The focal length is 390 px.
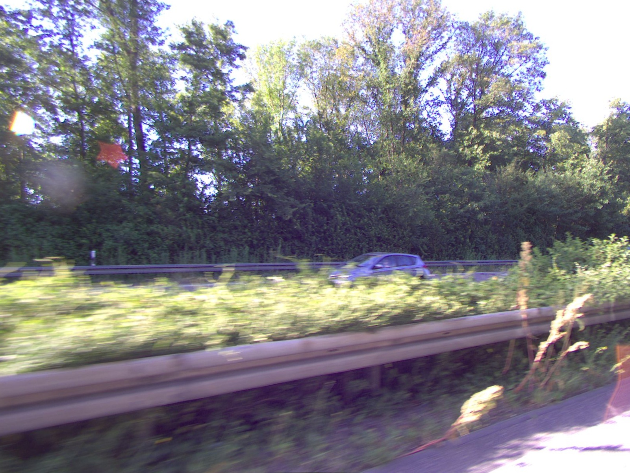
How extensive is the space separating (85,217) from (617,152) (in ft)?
199

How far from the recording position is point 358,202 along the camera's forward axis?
981 inches

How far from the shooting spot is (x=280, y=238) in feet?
70.5

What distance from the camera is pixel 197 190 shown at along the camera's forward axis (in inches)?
795

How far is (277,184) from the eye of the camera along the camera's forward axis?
22.6 meters

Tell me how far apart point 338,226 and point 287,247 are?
382 cm

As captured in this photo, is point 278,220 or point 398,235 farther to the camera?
point 398,235

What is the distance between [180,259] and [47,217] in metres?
5.62

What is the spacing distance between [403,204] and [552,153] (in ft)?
109

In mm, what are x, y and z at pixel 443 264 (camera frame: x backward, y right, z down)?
(-15158, 5018, 1049)

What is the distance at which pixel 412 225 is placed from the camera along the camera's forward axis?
28216 millimetres

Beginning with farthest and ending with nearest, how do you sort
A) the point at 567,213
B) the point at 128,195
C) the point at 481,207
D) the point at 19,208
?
1. the point at 567,213
2. the point at 481,207
3. the point at 128,195
4. the point at 19,208

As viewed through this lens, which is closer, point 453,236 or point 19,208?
point 19,208

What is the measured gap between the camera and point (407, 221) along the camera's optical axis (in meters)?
27.5

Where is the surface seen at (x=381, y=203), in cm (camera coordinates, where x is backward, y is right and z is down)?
(-2554, 437, -207)

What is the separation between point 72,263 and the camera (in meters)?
14.5

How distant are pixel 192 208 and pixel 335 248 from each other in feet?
27.6

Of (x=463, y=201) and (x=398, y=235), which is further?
(x=463, y=201)

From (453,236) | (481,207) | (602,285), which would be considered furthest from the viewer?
(481,207)

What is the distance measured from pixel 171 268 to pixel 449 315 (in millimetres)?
14577

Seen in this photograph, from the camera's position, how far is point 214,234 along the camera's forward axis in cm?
1951

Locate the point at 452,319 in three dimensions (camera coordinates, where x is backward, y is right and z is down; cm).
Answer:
(-369, 131, 76)

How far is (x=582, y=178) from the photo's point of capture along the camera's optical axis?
36213 millimetres
